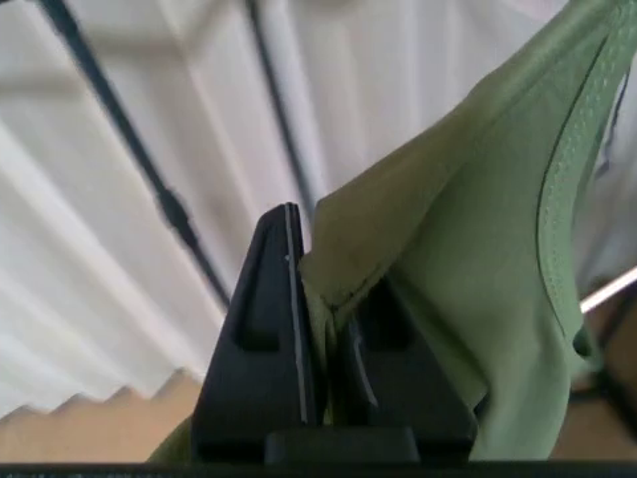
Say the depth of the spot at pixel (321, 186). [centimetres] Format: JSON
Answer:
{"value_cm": 76.7}
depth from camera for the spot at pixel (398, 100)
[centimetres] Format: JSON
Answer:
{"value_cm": 69.7}
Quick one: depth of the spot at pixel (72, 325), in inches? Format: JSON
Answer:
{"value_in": 37.2}
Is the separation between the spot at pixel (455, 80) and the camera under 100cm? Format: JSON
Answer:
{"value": true}
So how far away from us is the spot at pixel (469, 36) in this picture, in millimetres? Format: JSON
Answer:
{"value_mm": 676}
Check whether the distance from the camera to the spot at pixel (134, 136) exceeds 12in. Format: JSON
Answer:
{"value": true}
